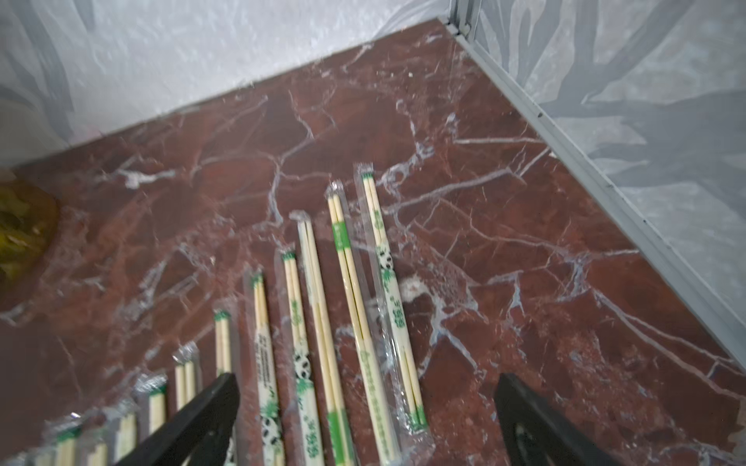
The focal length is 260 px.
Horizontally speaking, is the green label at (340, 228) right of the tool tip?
No

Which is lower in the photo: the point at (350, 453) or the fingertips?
The point at (350, 453)

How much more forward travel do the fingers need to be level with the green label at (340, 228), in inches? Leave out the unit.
6.1

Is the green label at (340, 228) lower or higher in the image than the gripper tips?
Higher

